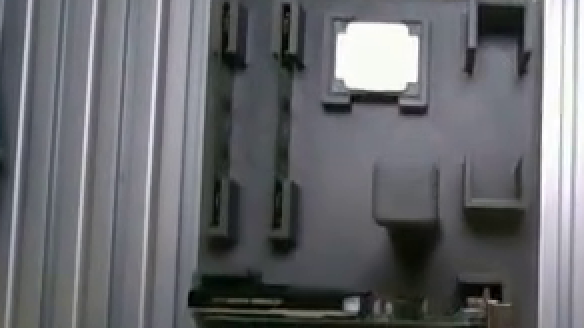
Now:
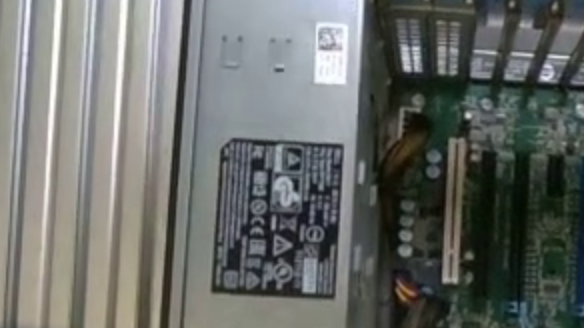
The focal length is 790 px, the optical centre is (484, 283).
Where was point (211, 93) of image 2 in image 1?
out of view
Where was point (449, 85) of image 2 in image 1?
out of view
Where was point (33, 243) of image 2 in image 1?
out of view
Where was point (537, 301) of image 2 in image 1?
out of view
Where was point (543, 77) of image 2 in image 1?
out of view
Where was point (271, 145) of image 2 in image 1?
out of view
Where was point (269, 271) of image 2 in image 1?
out of view
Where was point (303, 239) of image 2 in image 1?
out of view
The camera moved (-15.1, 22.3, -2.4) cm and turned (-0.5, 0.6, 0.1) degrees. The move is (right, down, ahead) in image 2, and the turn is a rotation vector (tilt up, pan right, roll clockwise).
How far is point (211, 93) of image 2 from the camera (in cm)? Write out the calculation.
Same point in image 1: out of view, so can't triangulate
Estimated depth ≈ 32.4 cm
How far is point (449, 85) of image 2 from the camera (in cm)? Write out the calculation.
Same point in image 1: out of view, so can't triangulate
Estimated depth ≈ 47.9 cm
